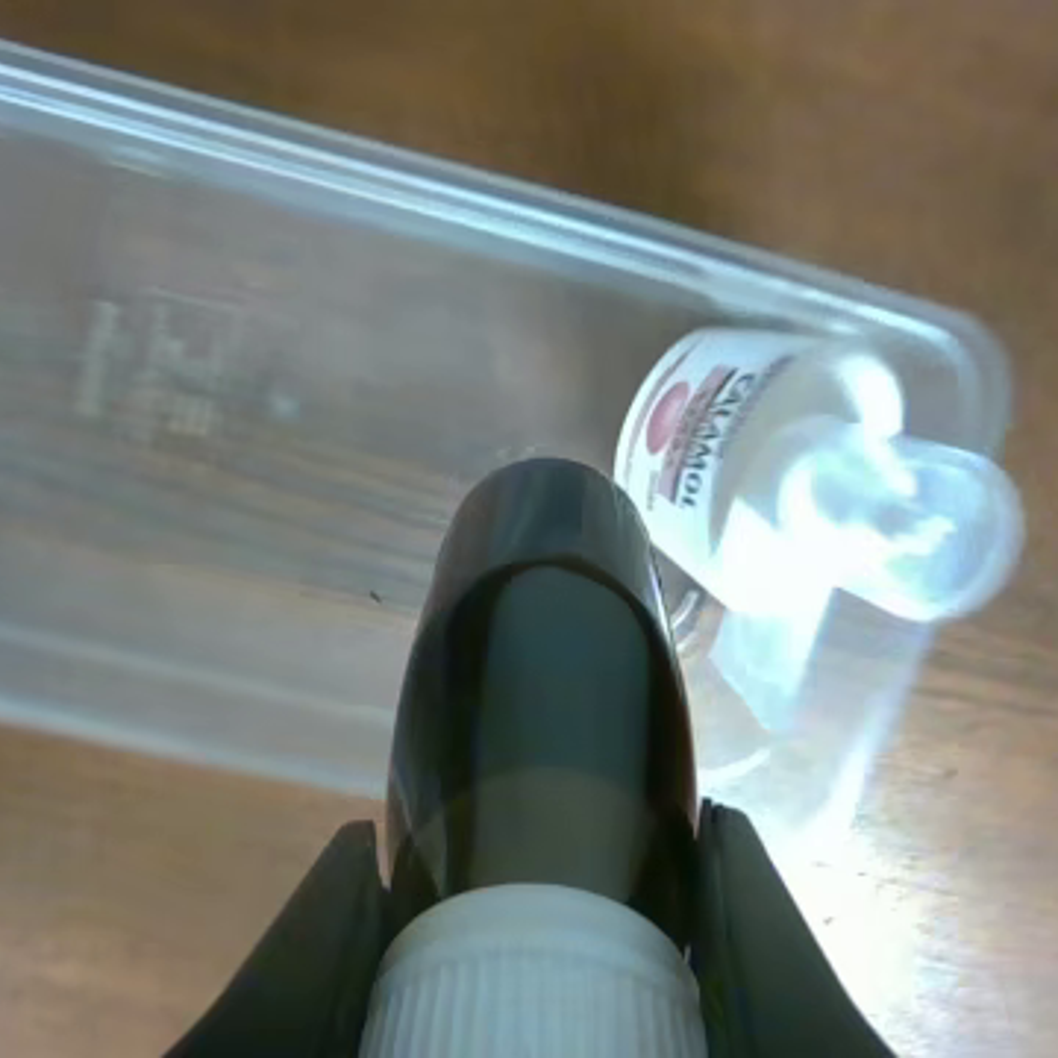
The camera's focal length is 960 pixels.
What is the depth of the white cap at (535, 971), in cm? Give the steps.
Real span ~ 2.2 cm
Opposite edges: (380, 971), (689, 971)
Apparent span = 689 - 380 = 309 px
Depth = focal length * real span / apparent span = 960 * 2.2 / 309 = 6.8 cm
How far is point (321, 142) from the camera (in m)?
0.27
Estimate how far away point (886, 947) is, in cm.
34.9
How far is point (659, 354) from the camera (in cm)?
29.3
